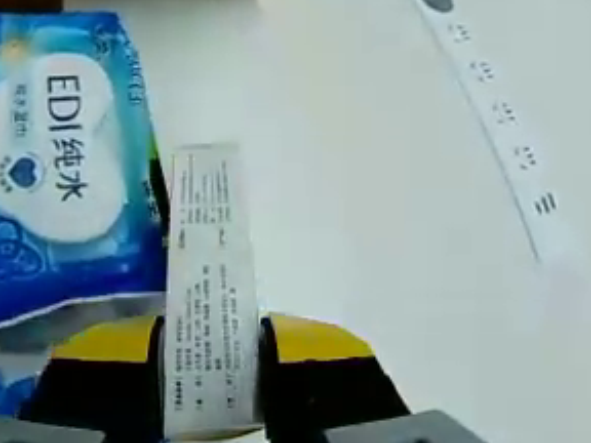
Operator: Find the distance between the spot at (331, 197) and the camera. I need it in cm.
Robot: 26.7 cm
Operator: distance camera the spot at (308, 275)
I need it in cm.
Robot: 25.0 cm
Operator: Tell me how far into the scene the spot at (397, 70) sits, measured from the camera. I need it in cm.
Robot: 31.2 cm
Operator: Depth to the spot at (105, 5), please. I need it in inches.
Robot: 10.4 in
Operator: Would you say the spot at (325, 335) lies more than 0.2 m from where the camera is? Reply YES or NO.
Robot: NO
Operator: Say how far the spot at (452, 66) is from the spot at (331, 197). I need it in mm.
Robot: 168 mm
